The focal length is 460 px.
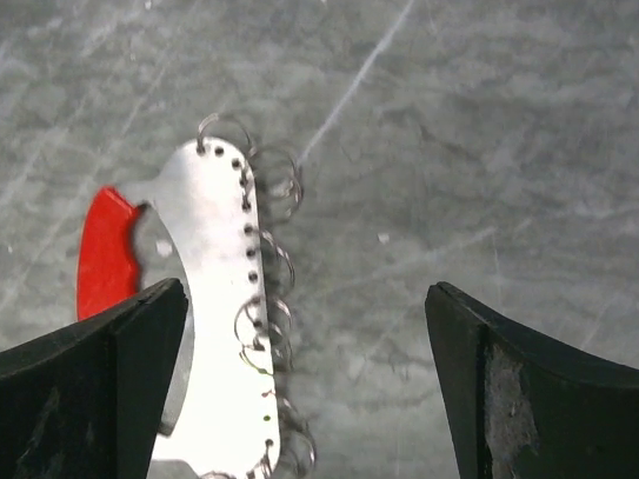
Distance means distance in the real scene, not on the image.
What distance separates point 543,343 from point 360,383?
120 mm

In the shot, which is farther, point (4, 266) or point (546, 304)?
point (4, 266)

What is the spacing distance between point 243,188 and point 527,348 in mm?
142

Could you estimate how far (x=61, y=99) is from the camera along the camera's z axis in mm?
212

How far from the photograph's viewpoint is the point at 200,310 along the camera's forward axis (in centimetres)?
20.4

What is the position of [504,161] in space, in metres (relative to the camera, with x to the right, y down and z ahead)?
(0.077, -0.032, 0.192)

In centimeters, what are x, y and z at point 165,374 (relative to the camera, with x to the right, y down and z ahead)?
(-4.3, 3.8, 13.0)

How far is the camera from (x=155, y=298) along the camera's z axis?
0.12 meters

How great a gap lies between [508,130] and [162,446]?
20.5 centimetres

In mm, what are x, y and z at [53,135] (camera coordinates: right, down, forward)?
(-123, -48, 213)

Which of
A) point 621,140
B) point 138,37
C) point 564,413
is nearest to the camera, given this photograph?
point 564,413

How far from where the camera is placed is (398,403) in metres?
0.20

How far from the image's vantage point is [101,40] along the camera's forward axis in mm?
209

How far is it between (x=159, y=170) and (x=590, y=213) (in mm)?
186

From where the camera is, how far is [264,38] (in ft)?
0.66

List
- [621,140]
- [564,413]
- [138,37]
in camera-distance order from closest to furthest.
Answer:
[564,413] → [621,140] → [138,37]

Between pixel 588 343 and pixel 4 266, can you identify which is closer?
pixel 588 343

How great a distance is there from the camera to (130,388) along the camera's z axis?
0.347 ft

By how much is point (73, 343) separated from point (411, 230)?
5.45 inches

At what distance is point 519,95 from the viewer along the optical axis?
190mm

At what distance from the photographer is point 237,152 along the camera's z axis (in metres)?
0.20

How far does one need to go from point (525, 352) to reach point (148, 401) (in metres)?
0.09

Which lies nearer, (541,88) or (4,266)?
(541,88)
